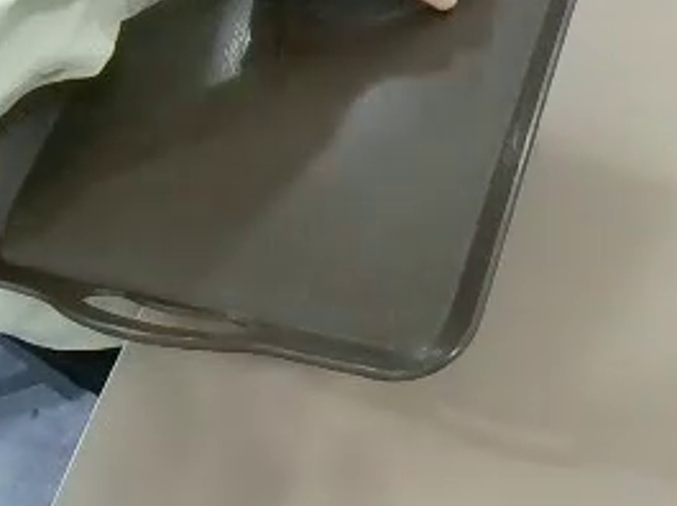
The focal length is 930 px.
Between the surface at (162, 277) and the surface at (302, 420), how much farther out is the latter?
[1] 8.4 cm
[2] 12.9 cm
2
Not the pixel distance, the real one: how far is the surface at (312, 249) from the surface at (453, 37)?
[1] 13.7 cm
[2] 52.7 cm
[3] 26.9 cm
1
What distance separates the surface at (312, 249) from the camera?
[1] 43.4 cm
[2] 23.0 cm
1
